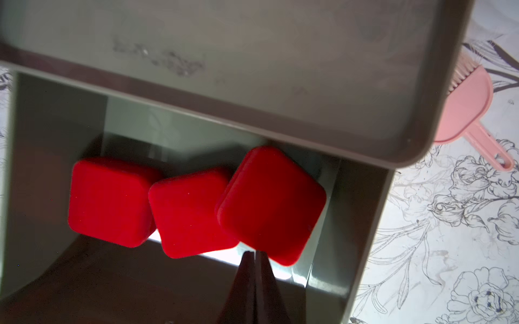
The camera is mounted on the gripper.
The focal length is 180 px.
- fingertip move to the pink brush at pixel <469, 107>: right: 30.2 cm; up: 3.4 cm; forward: 20.2 cm
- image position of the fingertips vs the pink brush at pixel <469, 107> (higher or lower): lower
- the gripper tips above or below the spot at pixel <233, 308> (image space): above
